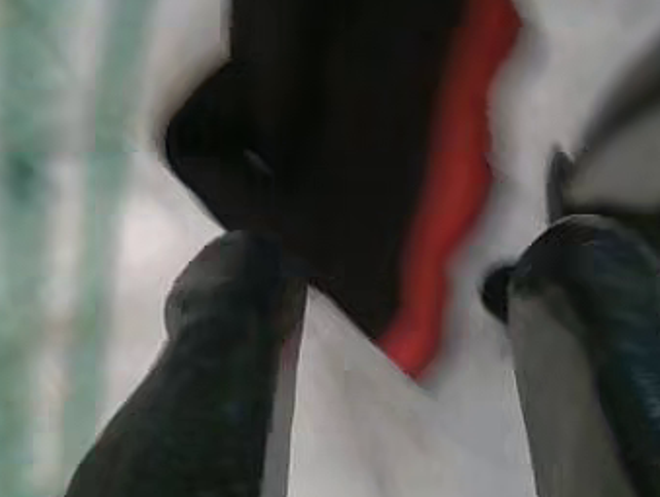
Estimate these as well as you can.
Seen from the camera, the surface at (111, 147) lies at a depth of 926 millimetres.
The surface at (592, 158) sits 455 millimetres from the camera.
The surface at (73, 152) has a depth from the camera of 927 millimetres.
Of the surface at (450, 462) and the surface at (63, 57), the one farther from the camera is the surface at (63, 57).
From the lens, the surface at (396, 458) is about 792 millimetres away.
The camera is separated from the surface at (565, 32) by 932 millimetres.
